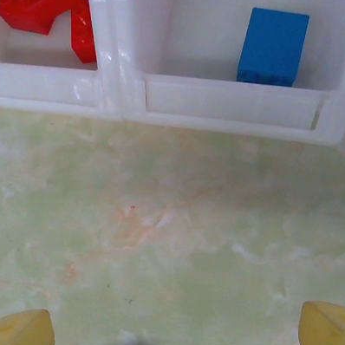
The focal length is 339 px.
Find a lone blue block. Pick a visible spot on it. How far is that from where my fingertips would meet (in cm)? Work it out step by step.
Where the fingertips would meet: pixel (175, 321), depth ≈ 9.3 cm
Lone blue block: pixel (273, 46), depth ≈ 18.5 cm
Forward = object depth − fingertip depth = 18.5 − 9.3 = 9.2 cm
Right of the fingertips ≈ 5.6 cm
Down from the fingertips ≈ -11.5 cm
Total distance = √(forward² + right² + down²) = √(9.2² + 5.6² + (-11.5)²) = 15.8 cm
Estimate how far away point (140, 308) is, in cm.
20.6
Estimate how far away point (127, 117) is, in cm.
19.5
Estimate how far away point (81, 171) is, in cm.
22.7
